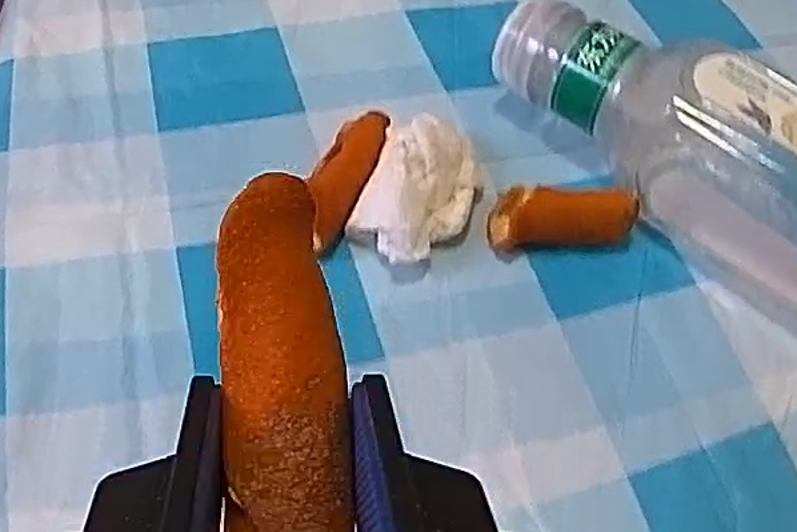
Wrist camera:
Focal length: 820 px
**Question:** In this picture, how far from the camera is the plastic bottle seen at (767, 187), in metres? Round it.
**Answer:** Roughly 0.22 metres from the viewpoint.

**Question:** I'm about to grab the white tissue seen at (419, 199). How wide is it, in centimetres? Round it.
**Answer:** My estimate is 4 centimetres.

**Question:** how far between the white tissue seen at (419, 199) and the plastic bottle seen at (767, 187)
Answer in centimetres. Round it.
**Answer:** Looks like 11 centimetres.

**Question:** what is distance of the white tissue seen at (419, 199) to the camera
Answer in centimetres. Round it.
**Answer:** Estimated at 26 centimetres.

